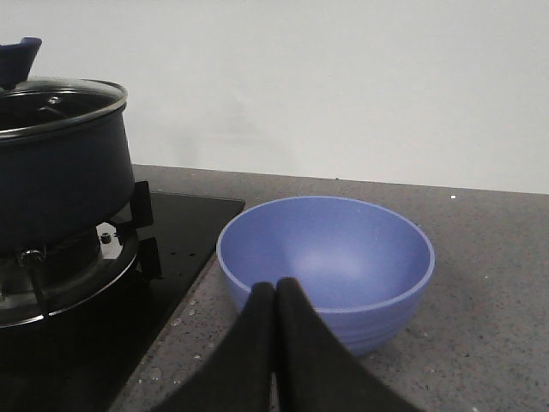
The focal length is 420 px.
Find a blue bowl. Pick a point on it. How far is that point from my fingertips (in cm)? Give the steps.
Where the fingertips would meet: at (280, 311), depth ≈ 11.7 cm
Blue bowl: at (361, 261), depth ≈ 34.8 cm
Ahead = object depth - fingertip depth = 34.8 - 11.7 = 23.1 cm
Right of the fingertips ≈ 6.9 cm
Down from the fingertips ≈ 2.1 cm
Straight-line distance = √(ahead² + right² + down²) = √(23.1² + 6.9² + 2.1²) = 24.2 cm
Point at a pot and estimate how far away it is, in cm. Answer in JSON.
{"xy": [67, 175], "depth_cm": 30.1}
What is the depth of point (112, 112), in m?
0.325
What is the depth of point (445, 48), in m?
0.508
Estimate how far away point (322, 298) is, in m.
0.342
